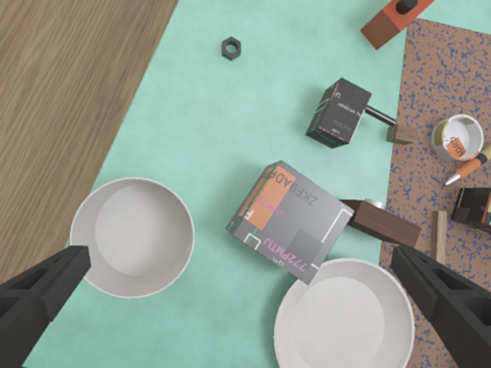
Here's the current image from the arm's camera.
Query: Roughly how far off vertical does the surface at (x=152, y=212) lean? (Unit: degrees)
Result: 90
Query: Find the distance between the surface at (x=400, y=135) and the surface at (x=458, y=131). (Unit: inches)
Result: 4
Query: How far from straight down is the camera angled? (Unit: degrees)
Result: 9
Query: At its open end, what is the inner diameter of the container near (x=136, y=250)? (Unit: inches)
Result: 5
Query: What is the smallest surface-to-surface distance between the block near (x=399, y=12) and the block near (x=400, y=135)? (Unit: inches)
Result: 5
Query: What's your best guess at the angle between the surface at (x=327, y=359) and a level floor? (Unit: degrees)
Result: 0
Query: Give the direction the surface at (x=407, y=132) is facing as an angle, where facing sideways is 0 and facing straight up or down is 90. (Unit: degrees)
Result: 90
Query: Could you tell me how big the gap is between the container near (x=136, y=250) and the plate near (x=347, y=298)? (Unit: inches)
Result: 5
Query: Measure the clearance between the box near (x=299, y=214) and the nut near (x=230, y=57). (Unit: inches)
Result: 6
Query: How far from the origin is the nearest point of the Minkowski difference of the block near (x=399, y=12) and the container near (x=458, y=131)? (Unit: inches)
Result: 6
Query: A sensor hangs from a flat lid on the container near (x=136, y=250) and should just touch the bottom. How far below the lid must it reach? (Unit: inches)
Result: 3
